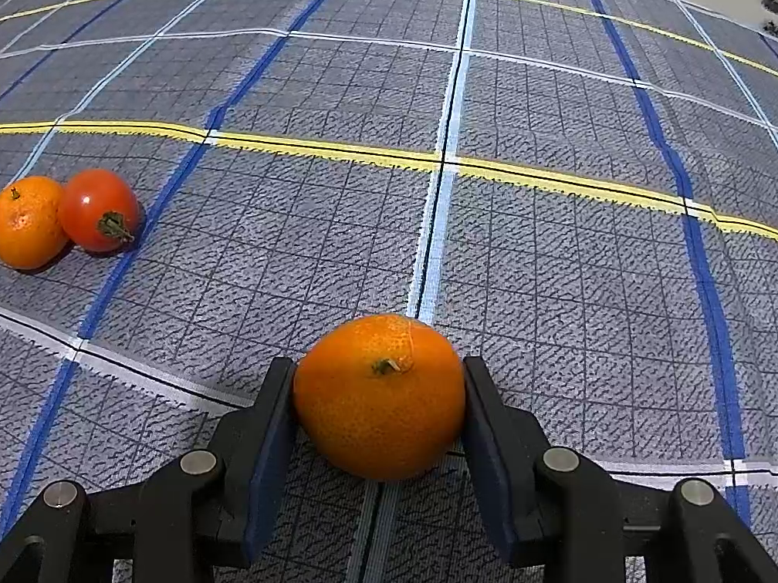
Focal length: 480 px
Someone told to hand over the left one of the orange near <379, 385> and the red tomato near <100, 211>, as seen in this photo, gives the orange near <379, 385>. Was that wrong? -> yes
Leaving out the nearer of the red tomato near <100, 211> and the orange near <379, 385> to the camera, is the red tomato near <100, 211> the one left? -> yes
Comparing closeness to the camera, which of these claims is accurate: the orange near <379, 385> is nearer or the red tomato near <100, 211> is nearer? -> the orange is nearer
